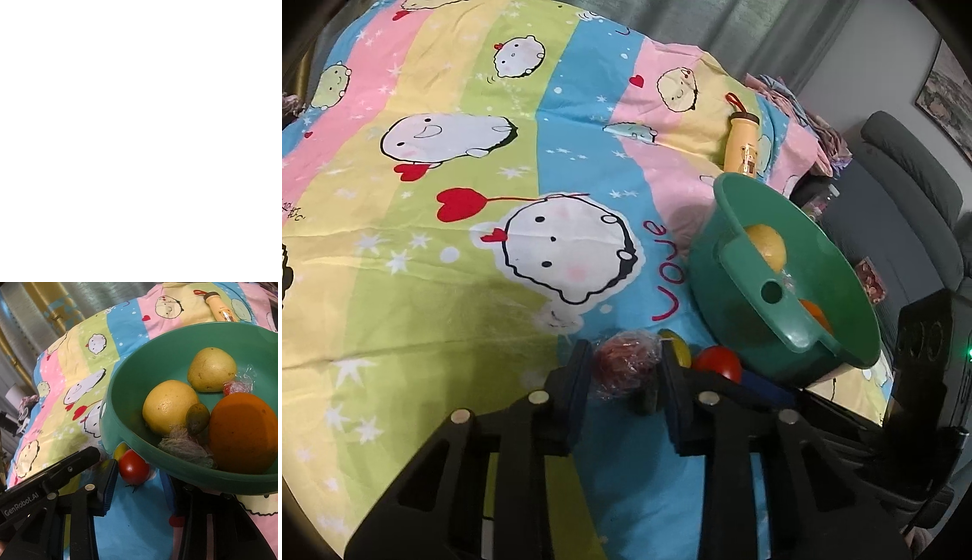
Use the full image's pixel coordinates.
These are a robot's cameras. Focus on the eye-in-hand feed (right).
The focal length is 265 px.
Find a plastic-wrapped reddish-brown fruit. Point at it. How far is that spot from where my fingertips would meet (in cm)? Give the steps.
Where the fingertips would meet: pixel (627, 350), depth ≈ 13.1 cm
Plastic-wrapped reddish-brown fruit: pixel (625, 365), depth ≈ 11.6 cm
Ahead = object depth − fingertip depth = 11.6 − 13.1 = -1.5 cm
Right of the fingertips ≈ -0.1 cm
Down from the fingertips ≈ 0.3 cm
Distance = √(ahead² + right² + down²) = √((-1.5)² + (-0.1)² + 0.3²) = 1.5 cm
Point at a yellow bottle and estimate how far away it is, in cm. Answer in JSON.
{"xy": [741, 143], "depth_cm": 42.8}
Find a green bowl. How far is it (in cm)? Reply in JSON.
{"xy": [730, 276], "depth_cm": 12.5}
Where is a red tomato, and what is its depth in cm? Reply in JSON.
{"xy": [718, 365], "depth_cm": 13.4}
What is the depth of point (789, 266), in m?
0.261
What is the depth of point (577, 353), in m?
0.106
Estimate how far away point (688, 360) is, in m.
0.141
